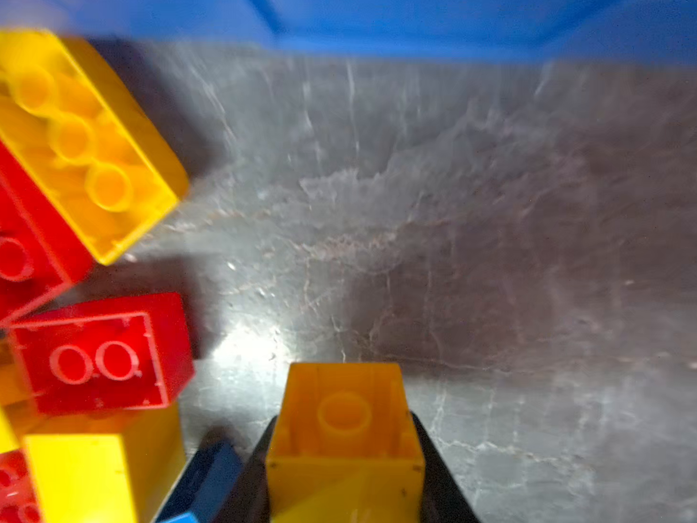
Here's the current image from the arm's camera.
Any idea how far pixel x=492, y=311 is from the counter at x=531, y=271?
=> 0.019 meters
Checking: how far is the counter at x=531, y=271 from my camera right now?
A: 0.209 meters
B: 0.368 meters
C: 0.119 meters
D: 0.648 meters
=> C
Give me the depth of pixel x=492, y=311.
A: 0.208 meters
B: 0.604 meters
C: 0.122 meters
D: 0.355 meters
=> C
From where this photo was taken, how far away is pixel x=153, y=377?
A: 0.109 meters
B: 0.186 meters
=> A
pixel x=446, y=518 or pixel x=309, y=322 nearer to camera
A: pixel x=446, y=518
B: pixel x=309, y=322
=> A
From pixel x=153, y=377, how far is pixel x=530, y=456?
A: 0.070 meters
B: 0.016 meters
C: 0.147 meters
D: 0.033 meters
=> C
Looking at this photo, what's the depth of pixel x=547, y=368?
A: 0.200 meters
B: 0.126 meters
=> B
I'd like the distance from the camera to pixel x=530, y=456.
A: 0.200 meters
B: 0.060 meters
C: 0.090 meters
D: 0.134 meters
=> D
